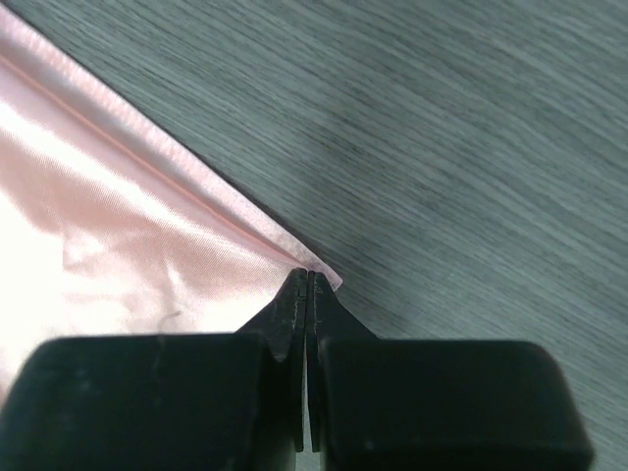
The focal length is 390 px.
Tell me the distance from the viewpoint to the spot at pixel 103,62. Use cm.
about 14.3 cm

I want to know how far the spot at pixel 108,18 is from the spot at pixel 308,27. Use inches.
about 2.9 in

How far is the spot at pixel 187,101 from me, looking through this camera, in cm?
about 14.3 cm

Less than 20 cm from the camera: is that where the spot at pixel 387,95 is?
yes

